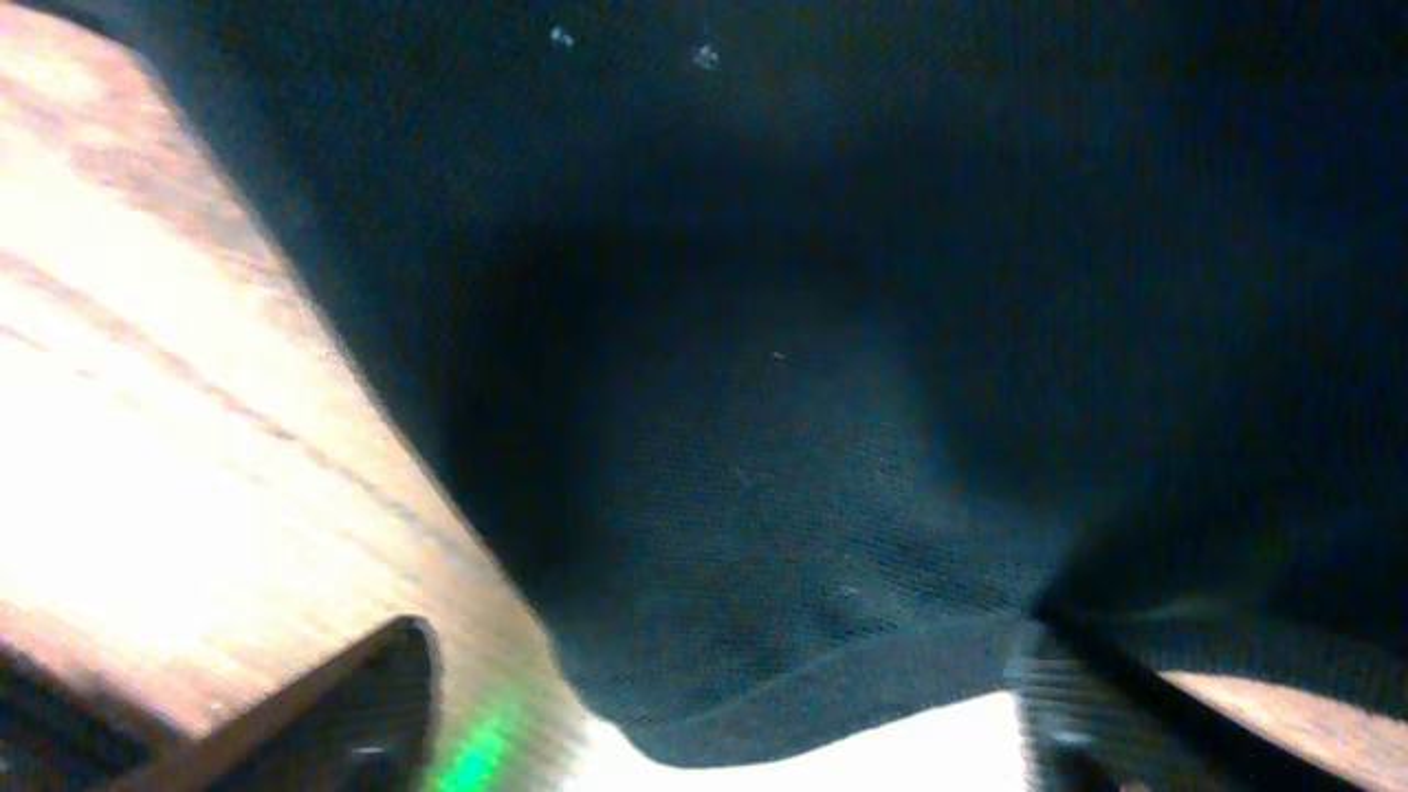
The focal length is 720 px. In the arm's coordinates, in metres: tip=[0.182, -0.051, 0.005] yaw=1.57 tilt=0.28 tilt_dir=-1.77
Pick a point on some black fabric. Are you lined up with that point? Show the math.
Black fabric: at (832, 295)
Spot straight below the gripper: (717, 613)
Offset right in the image ≈ 0.012 m
Offset up in the image ≈ 0.046 m
Image right, in the arm's axes = (cos(yaw), sin(yaw)) = (cos(1.57), sin(1.57)) = (0.001, 1.000)
Image up, in the arm's axes = (-sin(yaw), cos(yaw)) = (-1.000, 0.001)
Move = offset right × image right + offset up × image up = 0.012 × (0.001, 1.000) + 0.046 × (-1.000, 0.001) = (-0.046, 0.012) m
Goal = tip + move = (0.182, -0.051) + (-0.046, 0.012) = (0.136, -0.039) m
Length of the move = √((-0.046)² + 0.012²) = 0.048 m
Lined up (within 0.02 m)? 0.048 ≥ 0.02, so no
